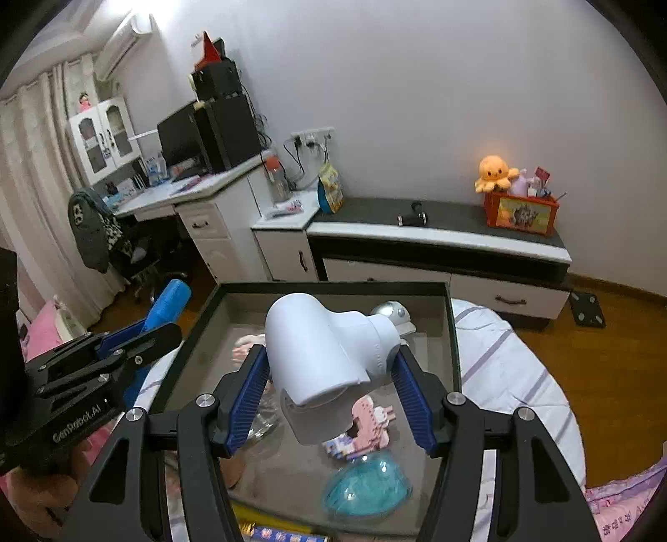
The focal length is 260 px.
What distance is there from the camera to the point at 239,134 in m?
1.067

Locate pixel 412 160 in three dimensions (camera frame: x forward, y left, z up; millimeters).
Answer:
(1064, -394, 593)

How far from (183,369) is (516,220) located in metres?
1.175

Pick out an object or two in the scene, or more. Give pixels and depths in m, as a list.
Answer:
- low cabinet (438, 237): 0.911 m
- box (333, 286): 0.282 m
- desk (200, 192): 0.954 m
- orange plush octopus (493, 171): 0.791 m
- striped white cloth (508, 375): 0.202 m

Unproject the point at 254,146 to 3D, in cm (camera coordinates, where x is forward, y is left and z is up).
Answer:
(117.5, 38.7, 73.3)

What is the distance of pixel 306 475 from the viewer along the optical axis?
0.585 ft

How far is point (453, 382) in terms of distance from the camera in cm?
18.2

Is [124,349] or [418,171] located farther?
[418,171]

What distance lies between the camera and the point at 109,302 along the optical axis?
1.802 m

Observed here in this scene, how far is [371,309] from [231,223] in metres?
1.001

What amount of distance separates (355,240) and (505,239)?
635 mm

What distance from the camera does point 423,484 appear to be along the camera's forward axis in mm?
152

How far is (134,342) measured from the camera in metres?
0.116

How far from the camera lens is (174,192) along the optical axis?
1.113 meters

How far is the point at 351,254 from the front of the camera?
1142mm

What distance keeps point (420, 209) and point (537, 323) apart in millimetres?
789

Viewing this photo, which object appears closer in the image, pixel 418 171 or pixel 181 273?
pixel 418 171

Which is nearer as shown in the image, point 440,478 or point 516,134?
point 440,478
